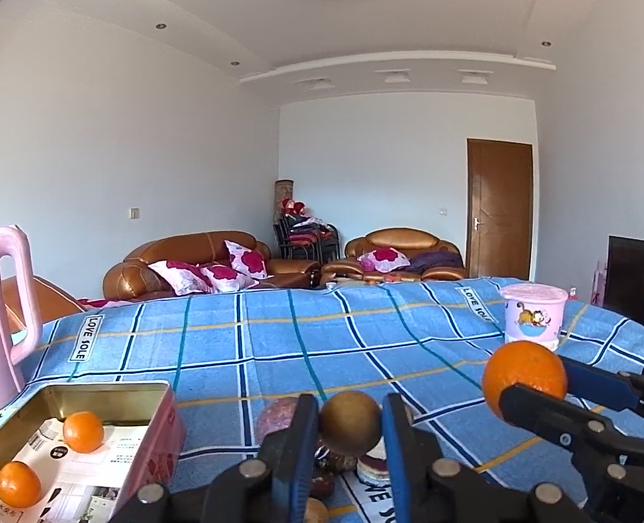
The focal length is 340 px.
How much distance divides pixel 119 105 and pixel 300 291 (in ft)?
9.096

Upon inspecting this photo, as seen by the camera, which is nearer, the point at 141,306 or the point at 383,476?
the point at 383,476

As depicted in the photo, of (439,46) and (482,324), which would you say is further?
(439,46)

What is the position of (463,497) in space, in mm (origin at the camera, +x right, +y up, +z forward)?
(31, -52, 57)

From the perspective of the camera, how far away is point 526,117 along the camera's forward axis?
3.587m

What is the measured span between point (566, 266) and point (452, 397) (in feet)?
11.904

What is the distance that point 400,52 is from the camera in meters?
3.186

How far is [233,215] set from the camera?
149.22 inches

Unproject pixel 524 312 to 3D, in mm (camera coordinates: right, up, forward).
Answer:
(269, -60, 389)

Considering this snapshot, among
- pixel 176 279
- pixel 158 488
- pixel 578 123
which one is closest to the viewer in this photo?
pixel 158 488

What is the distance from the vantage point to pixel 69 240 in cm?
194.8

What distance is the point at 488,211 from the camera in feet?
12.871

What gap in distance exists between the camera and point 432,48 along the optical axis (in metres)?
3.044

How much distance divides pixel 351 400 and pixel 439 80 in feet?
14.637

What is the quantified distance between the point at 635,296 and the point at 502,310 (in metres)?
1.571

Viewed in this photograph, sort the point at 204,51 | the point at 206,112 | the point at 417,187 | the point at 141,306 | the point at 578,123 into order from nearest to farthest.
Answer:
the point at 141,306 → the point at 578,123 → the point at 204,51 → the point at 206,112 → the point at 417,187

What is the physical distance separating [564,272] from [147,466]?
3.930 metres

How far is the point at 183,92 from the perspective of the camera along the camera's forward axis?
9.587 feet

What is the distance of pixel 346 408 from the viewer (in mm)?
113

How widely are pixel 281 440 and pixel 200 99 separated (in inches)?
149.12

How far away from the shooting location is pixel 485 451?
0.203 m

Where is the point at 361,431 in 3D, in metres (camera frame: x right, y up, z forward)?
(0.013, -0.059, 0.107)

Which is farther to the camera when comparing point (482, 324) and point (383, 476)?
point (482, 324)
